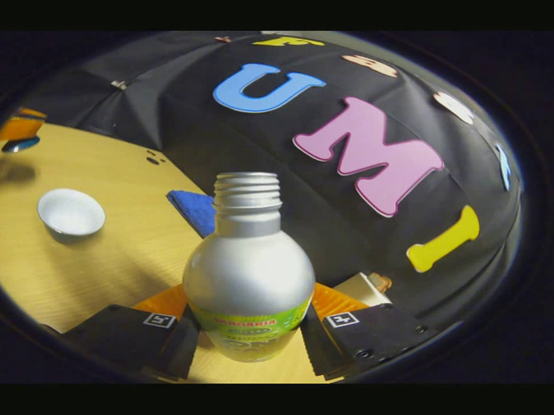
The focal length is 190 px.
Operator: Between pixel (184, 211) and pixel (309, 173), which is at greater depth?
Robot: pixel (309, 173)
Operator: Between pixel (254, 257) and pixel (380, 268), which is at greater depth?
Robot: pixel (380, 268)
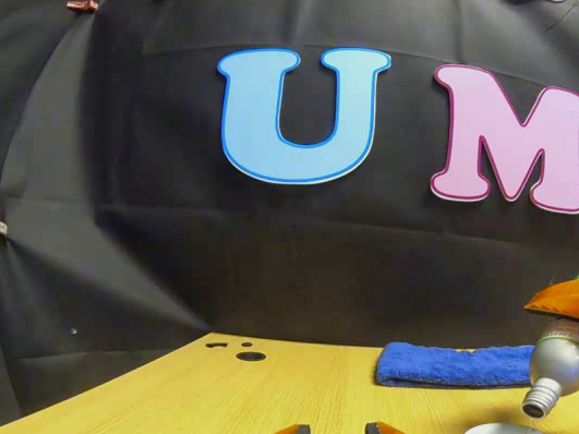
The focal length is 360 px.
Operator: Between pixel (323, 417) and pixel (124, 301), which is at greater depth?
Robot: pixel (124, 301)
